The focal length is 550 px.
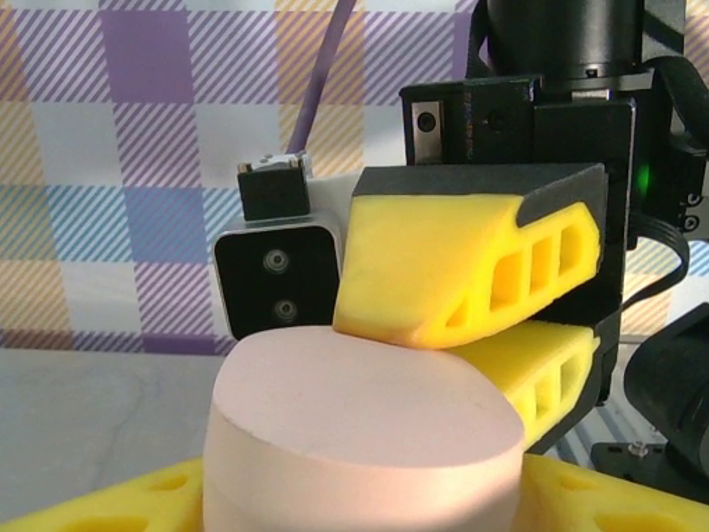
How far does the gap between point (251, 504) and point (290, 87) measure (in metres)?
0.544

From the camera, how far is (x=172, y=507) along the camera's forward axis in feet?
0.227

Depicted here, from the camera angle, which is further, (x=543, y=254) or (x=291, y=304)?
(x=291, y=304)

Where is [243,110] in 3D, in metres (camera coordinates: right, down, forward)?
(-0.115, -0.161, 0.573)

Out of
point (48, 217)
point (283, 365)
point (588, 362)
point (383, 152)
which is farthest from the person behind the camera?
point (48, 217)

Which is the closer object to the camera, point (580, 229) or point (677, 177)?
point (580, 229)

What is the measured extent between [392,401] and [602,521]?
0.030m

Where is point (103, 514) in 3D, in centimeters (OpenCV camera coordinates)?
(-3.2, 3.1, 6.8)

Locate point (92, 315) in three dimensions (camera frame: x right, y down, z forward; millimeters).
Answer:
(-313, 59, 656)

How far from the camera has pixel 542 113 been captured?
13.9 centimetres

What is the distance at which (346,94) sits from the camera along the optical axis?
0.562 meters

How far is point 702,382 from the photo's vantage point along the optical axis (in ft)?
0.883

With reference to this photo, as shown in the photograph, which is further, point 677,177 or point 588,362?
point 677,177

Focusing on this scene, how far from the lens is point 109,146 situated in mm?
592

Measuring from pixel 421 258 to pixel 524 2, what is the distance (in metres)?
0.145

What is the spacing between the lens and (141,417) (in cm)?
46.7

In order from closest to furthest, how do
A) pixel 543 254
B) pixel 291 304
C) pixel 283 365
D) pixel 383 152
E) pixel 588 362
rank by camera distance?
pixel 283 365 < pixel 543 254 < pixel 588 362 < pixel 291 304 < pixel 383 152

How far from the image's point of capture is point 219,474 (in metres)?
0.068

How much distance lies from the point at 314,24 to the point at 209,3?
10.4 centimetres

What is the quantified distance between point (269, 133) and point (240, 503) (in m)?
0.545

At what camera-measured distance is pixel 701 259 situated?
23.48 inches

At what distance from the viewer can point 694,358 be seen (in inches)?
11.10

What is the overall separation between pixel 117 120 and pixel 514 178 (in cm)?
56.5
